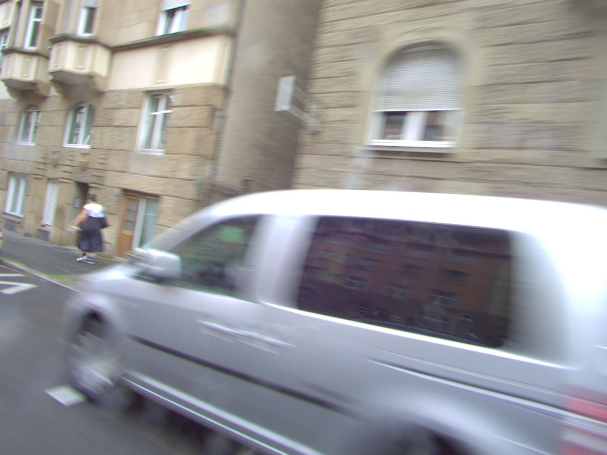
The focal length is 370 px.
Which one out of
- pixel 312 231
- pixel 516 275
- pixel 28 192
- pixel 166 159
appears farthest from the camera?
pixel 28 192

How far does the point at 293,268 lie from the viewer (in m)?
2.27

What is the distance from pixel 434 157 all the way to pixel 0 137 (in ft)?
60.1

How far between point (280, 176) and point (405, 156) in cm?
610

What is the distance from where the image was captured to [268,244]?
2.28m

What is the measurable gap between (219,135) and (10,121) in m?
11.8

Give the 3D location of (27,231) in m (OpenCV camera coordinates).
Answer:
(-9.82, 0.16, 13.88)

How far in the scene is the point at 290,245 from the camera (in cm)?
219

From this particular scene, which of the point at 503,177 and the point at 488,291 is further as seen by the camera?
the point at 503,177

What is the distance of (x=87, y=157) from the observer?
1235 centimetres

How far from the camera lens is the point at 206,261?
2800 millimetres

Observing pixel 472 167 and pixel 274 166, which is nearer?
pixel 472 167

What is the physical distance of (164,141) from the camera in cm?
1128

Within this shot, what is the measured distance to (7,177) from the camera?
622 inches

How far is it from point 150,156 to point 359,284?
8.86 meters

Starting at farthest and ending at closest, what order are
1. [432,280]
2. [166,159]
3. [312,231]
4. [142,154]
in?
[142,154]
[166,159]
[312,231]
[432,280]

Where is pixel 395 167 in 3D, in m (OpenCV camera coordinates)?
(1.64, -1.04, 6.65)

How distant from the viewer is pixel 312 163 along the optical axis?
25.0ft

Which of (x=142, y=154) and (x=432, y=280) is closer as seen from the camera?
(x=432, y=280)

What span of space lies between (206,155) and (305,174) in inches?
124

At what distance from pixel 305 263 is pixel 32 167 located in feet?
52.7

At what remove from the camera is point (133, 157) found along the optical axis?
11.1 metres

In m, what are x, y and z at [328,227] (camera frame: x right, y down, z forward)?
(0.14, 0.00, 2.10)
